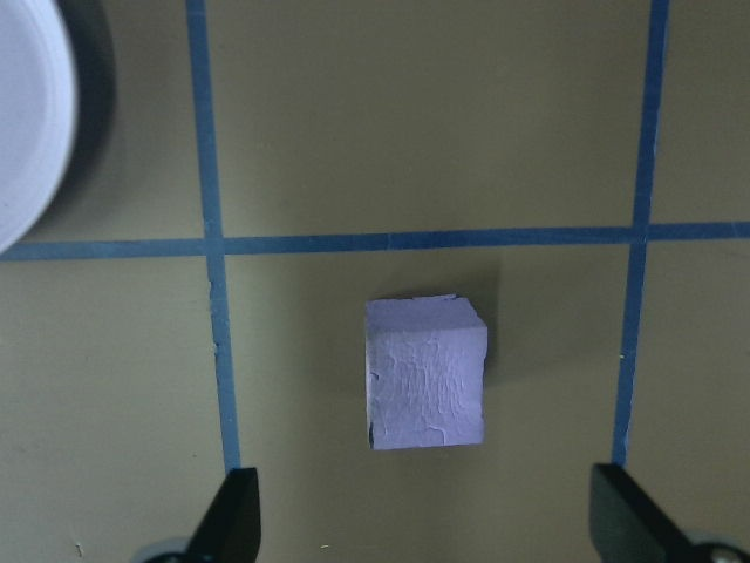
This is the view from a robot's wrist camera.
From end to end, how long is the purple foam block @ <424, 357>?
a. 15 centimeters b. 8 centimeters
b
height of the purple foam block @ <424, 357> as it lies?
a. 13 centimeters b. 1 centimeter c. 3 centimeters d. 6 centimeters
d
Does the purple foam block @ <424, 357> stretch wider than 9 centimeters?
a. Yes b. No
b
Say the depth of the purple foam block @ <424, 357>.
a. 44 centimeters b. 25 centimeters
b
